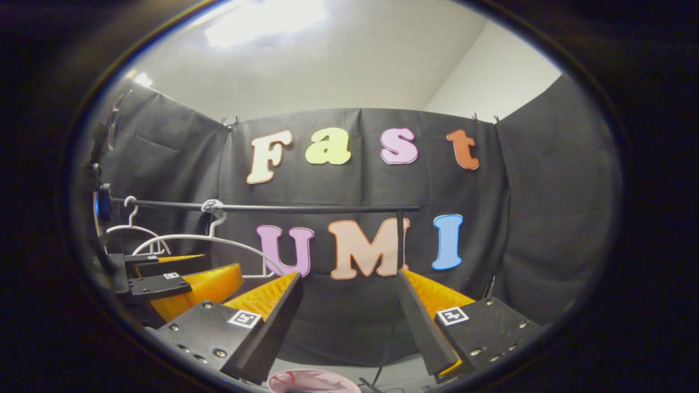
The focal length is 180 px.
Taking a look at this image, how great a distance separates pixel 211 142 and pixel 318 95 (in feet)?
2.886

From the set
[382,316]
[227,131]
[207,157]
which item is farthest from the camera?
[227,131]

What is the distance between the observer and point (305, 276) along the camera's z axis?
0.723 meters

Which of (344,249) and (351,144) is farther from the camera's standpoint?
(351,144)

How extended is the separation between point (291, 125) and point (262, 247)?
81.6 cm

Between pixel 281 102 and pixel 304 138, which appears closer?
pixel 304 138

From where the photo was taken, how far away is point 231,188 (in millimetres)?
863

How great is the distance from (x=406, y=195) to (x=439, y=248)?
31.6 cm

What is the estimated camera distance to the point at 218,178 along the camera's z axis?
883 millimetres

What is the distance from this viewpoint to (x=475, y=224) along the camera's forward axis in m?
0.702

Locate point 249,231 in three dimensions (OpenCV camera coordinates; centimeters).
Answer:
(-51.4, 20.2, 79.2)

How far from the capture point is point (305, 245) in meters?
0.744

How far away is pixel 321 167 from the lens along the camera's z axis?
85.6cm

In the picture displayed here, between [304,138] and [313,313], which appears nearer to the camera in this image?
[313,313]

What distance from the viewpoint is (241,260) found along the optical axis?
0.746 metres

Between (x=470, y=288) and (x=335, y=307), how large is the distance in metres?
0.693

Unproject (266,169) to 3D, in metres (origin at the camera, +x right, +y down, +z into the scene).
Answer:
(-0.448, -0.169, 0.879)

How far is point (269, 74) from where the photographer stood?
937 millimetres

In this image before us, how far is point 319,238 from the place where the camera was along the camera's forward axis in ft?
2.454

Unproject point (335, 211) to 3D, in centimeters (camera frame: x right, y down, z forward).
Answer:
(-3.3, 4.0, 41.5)

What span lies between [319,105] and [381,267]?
3.956ft

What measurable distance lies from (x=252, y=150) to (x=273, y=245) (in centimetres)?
66.1

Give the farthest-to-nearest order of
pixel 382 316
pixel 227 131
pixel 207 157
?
1. pixel 227 131
2. pixel 207 157
3. pixel 382 316
